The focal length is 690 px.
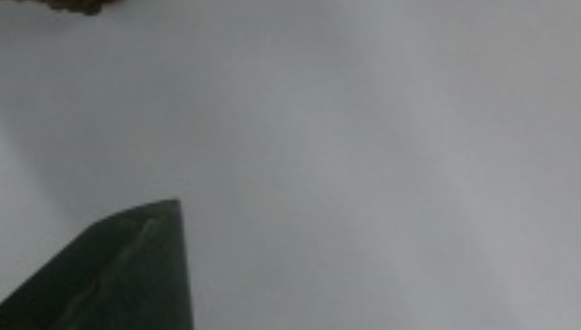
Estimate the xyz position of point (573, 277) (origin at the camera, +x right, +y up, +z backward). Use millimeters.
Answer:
(89, -36, -206)

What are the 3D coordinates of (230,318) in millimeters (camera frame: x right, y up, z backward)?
(-17, -47, -213)

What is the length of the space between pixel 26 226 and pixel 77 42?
55 mm

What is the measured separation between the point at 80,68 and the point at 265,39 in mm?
51

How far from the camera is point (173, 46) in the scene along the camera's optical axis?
20.0 centimetres

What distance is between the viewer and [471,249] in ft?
0.675

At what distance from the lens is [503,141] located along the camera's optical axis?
200mm

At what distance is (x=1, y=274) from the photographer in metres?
0.213

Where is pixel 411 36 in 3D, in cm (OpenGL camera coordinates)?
(3.5, 3.7, -19.6)

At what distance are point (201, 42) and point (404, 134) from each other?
0.062 meters

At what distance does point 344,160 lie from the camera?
203 mm

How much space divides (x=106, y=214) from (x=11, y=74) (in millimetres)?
45

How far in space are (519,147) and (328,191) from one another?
0.058 meters

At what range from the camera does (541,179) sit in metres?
0.201

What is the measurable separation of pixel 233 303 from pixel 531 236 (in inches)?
3.68

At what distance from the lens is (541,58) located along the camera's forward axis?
195 millimetres

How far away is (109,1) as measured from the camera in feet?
0.640

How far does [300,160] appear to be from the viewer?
0.203 metres
